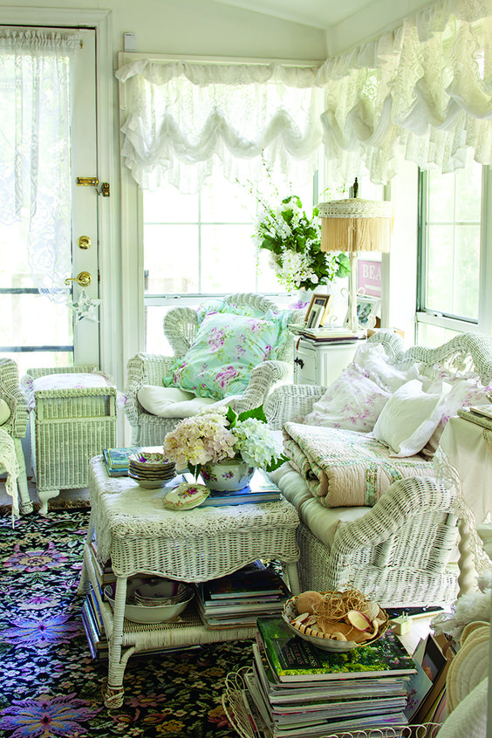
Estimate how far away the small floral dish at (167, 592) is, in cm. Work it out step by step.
Edges: (134, 592), (193, 592)
Real size ≈ 18.7 cm
Size in pixels = 193 - 134 = 59 px
Focal length ≈ 780 px
Distance = focal length · real size / size in pixels = 780 · 18.7 / 59 = 247.2 cm
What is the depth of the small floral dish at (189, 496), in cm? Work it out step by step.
Edges: (167, 508), (204, 485)
Real size ≈ 13.7 cm
Size in pixels = √((204 - 167)² + (508 - 485)²) = 44 px
Distance = focal length · real size / size in pixels = 780 · 13.7 / 44 = 242.9 cm
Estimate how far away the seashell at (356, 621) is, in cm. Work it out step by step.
Edges: (349, 610), (368, 629)
Real size ≈ 6.3 cm
Size in pixels = √((368 - 349)² + (629 - 610)²) = 27 px
Distance = focal length · real size / size in pixels = 780 · 6.3 / 27 = 182.0 cm
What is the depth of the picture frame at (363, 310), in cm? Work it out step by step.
Edges: (346, 312), (380, 312)
Real size ≈ 19.0 cm
Size in pixels = 380 - 346 = 34 px
Distance = focal length · real size / size in pixels = 780 · 19.0 / 34 = 435.9 cm
